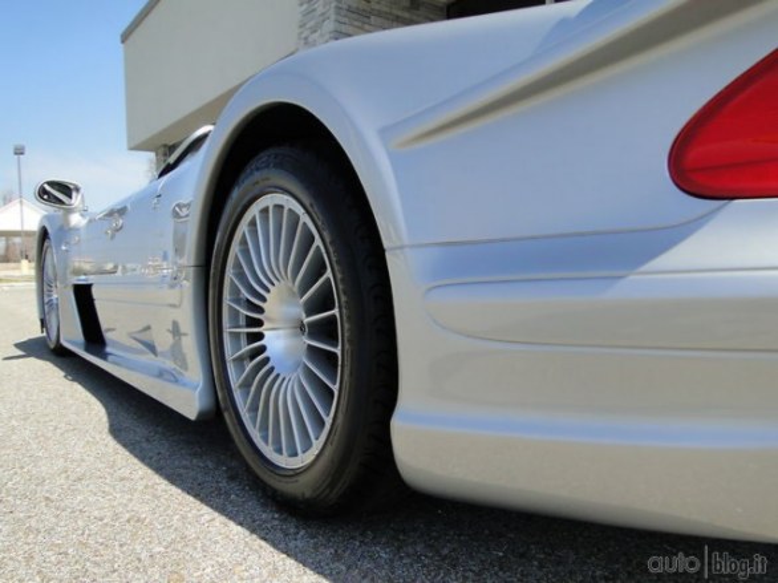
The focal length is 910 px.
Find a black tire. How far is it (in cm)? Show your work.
Position in the image: (355, 328)
Endpoints: (286, 148), (328, 514)
Span in pixels = sqrt((328 - 286)**2 + (514 - 148)**2) = 368 px
True span ~ 69.0 cm
Depth = focal length * true span / span in pixels = 910 * 69.0 / 368 = 170.6 cm
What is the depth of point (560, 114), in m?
1.428
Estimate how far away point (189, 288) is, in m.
2.164
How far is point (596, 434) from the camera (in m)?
1.389
